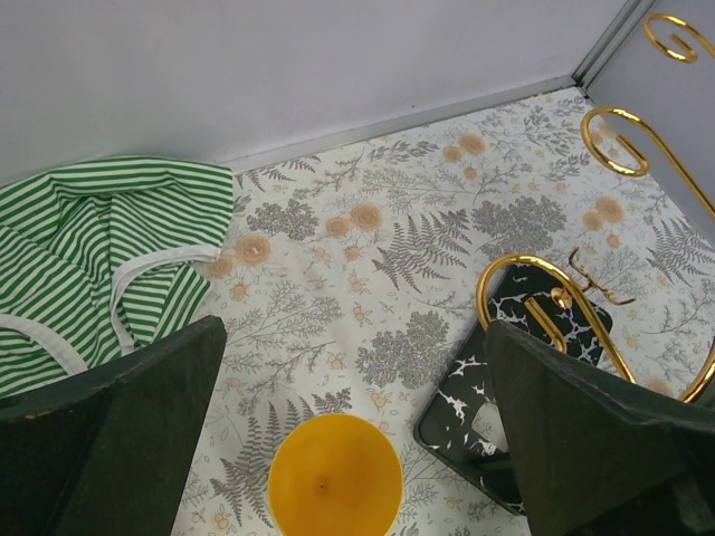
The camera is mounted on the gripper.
Prompt: From where the camera sits, does the green striped cloth at pixel (102, 257) lie nearer than point (585, 254)?
Response: Yep.

Prompt: Quick one: depth of point (646, 194)?
Response: ~65.6 cm.

Prompt: Depth ordering question: point (186, 154) in front of point (206, 456) relative to the camera?
Response: Nope.

Prompt: which one closer to camera, point (32, 147) or point (536, 448)?
Response: Point (536, 448).

Prompt: Find the real distance, not the image one, between point (186, 154) and the green striped cloth at pixel (102, 257).
Response: ~16.2 cm.

Prompt: Let me check the distance from point (646, 194) to point (585, 254).
Response: ~17.6 cm.

